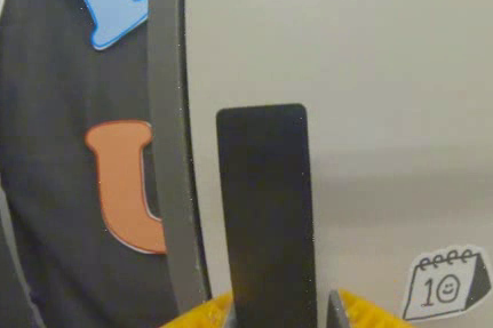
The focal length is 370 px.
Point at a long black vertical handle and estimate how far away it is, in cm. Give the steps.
Pixel: (288, 326)
Endpoints: (229, 259), (313, 253)
Size in pixels = √((313 - 229)² + (259 - 253)²) = 84 px
True size ≈ 2.9 cm
Depth = focal length · true size / size in pixels = 370 · 2.9 / 84 = 12.8 cm
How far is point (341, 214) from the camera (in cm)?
15.5
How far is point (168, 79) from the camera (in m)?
0.16
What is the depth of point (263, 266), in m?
0.12
